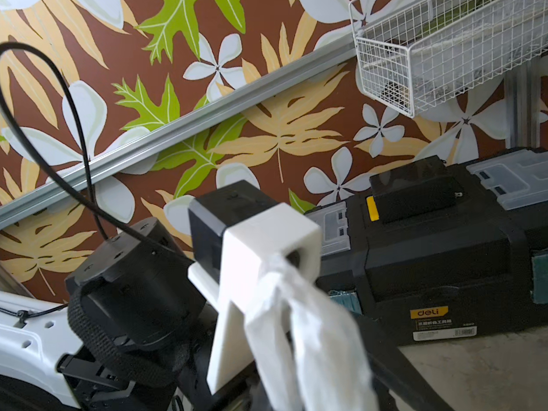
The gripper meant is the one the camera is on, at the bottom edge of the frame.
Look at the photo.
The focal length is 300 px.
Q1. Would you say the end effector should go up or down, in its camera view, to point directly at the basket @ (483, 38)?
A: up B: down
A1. A: up

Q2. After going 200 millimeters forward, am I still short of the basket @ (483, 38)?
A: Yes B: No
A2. A: Yes

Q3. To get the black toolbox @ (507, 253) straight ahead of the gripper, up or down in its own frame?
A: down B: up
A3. A: down

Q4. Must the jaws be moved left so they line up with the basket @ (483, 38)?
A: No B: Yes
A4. A: No

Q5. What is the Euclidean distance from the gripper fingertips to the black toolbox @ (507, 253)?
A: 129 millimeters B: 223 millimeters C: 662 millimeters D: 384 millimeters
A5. D: 384 millimeters

